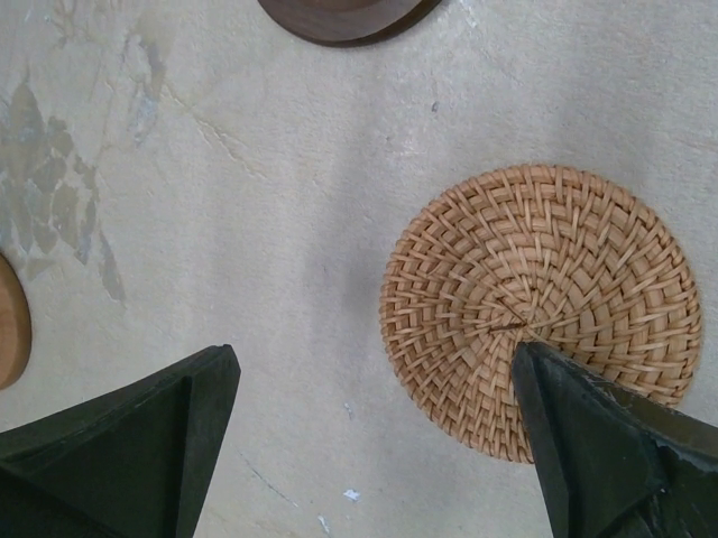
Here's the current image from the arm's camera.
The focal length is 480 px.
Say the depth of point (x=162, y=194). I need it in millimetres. about 217 millimetres
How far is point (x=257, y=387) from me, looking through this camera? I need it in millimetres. about 209 millimetres
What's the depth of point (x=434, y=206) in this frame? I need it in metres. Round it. about 0.16 metres
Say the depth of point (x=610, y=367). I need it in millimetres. about 141 millimetres
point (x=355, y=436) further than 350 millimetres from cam no
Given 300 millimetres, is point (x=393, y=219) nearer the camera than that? yes
